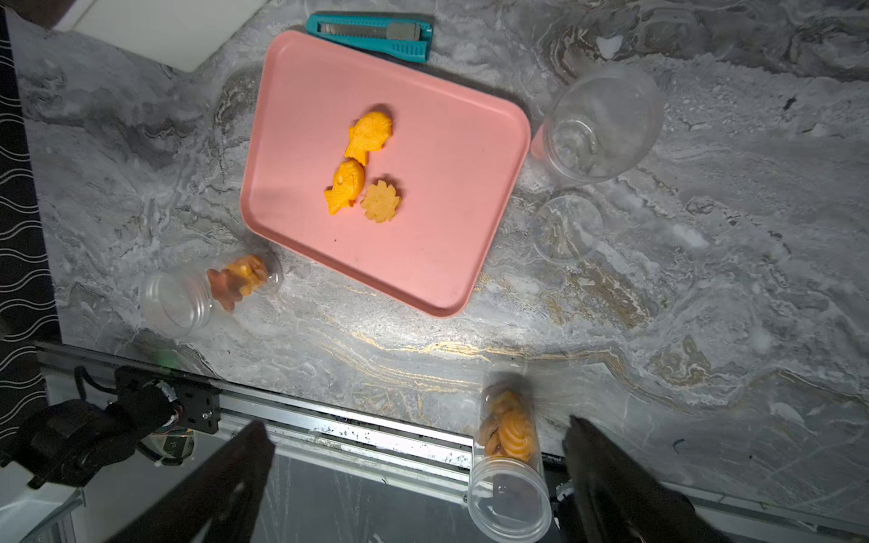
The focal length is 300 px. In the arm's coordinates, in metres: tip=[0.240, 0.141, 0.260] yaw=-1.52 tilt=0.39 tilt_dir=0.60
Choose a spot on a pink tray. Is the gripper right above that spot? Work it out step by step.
Pink tray: at (451, 157)
Where the gripper would land: (470, 285)
Offset right in the image ≈ -0.024 m
Offset up in the image ≈ 0.126 m
Image right, in the arm's axes = (cos(yaw), sin(yaw)) = (cos(-1.52), sin(-1.52)) = (0.051, -0.999)
Image up, in the arm's axes = (-sin(yaw), cos(yaw)) = (0.999, 0.051)
Move = offset right × image right + offset up × image up = -0.024 × (0.051, -0.999) + 0.126 × (0.999, 0.051) = (0.125, 0.030) m
Target = tip + move = (0.240, 0.141) + (0.125, 0.030) = (0.365, 0.171) m
Distance to move = √(0.125² + 0.030²) = 0.129 m
Lined up (within 0.02 m)? 0.129 ≥ 0.02, so no
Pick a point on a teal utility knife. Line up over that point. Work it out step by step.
Teal utility knife: at (399, 38)
Where the gripper would land: (470, 285)
Offset right in the image ≈ -0.075 m
Offset up in the image ≈ 0.232 m
Image right, in the arm's axes = (cos(yaw), sin(yaw)) = (cos(-1.52), sin(-1.52)) = (0.051, -0.999)
Image up, in the arm's axes = (-sin(yaw), cos(yaw)) = (0.999, 0.051)
Move = offset right × image right + offset up × image up = -0.075 × (0.051, -0.999) + 0.232 × (0.999, 0.051) = (0.228, 0.087) m
Target = tip + move = (0.240, 0.141) + (0.228, 0.087) = (0.468, 0.228) m
Distance to move = √(0.228² + 0.087²) = 0.244 m
Lined up already (within 0.02 m)? 0.244 ≥ 0.02, so no
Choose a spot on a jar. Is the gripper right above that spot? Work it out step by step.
Jar: at (182, 292)
Where the gripper would land: (470, 285)
Offset right in the image ≈ -0.265 m
Offset up in the image ≈ -0.002 m
Image right, in the arm's axes = (cos(yaw), sin(yaw)) = (cos(-1.52), sin(-1.52)) = (0.051, -0.999)
Image up, in the arm's axes = (-sin(yaw), cos(yaw)) = (0.999, 0.051)
Move = offset right × image right + offset up × image up = -0.265 × (0.051, -0.999) + (-0.002) × (0.999, 0.051) = (-0.016, 0.265) m
Target = tip + move = (0.240, 0.141) + (-0.016, 0.265) = (0.224, 0.406) m
Distance to move = √((-0.016)² + 0.265²) = 0.265 m
Lined up (within 0.02 m)? 0.265 ≥ 0.02, so no
